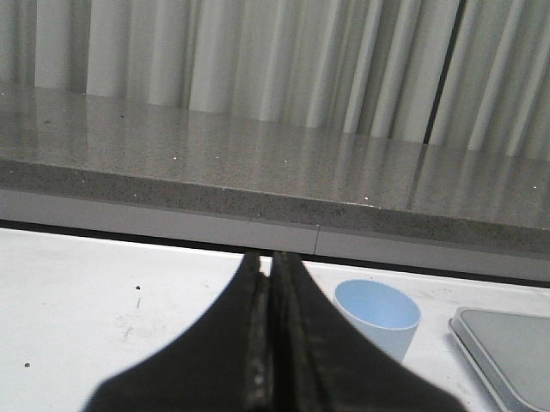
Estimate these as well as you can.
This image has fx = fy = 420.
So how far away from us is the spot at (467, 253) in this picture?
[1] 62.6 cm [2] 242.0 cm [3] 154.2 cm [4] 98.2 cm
1
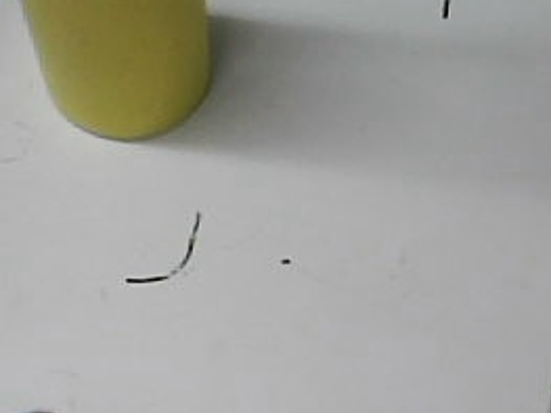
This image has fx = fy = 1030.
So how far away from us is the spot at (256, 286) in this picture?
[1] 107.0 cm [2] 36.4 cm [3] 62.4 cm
2
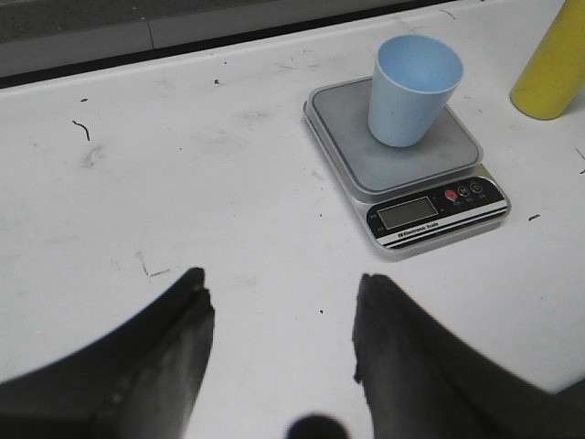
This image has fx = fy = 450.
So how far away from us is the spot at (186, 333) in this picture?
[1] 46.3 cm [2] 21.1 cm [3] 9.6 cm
3
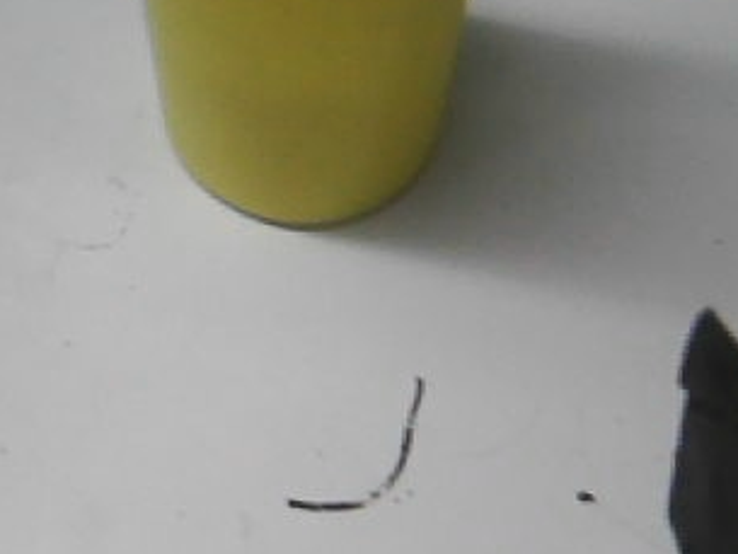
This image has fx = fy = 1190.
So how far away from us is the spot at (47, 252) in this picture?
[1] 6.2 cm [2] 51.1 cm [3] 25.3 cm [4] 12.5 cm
3
